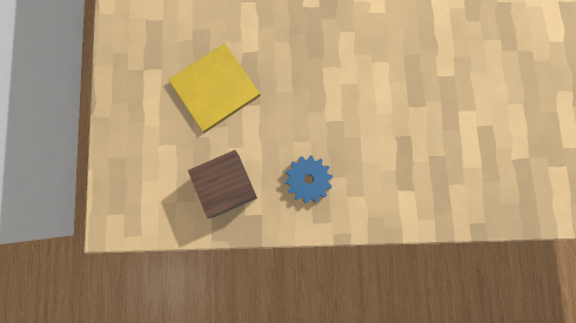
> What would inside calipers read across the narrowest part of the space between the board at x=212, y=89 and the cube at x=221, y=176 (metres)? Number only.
0.04
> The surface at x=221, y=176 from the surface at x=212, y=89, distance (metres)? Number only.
0.12
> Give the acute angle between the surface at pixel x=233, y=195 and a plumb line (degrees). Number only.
90
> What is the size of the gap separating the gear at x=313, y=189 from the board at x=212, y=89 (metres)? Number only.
0.09
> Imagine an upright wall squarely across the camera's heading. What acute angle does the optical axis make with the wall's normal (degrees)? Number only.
84
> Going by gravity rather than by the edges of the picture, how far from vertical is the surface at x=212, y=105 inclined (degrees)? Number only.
90
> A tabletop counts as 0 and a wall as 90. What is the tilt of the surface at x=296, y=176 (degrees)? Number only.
0
